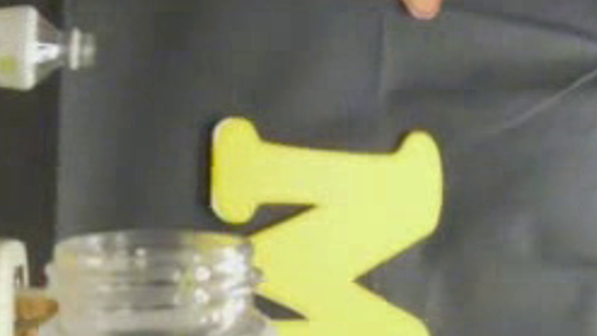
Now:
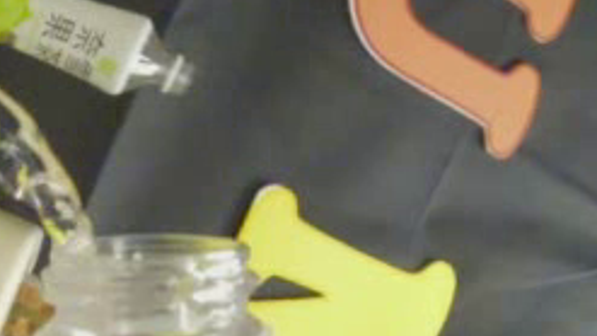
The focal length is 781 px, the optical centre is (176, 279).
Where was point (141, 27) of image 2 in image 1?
[26, 17]
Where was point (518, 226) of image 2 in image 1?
[474, 74]
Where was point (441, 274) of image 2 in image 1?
[419, 145]
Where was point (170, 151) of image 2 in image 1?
[115, 121]
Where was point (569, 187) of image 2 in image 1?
[506, 22]
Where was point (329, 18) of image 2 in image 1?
out of view
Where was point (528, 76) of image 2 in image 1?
out of view
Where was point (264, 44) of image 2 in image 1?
out of view
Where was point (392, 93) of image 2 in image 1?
out of view
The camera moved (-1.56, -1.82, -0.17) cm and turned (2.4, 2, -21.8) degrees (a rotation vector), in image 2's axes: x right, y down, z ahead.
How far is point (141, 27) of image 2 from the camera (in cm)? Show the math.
Match in image 1: (26, 17)
Lens distortion: too large to triangulate
Depth ≈ 48.1 cm
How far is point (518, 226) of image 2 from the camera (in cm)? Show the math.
Match in image 1: (474, 74)
Lens distortion: too large to triangulate
Depth ≈ 83.4 cm
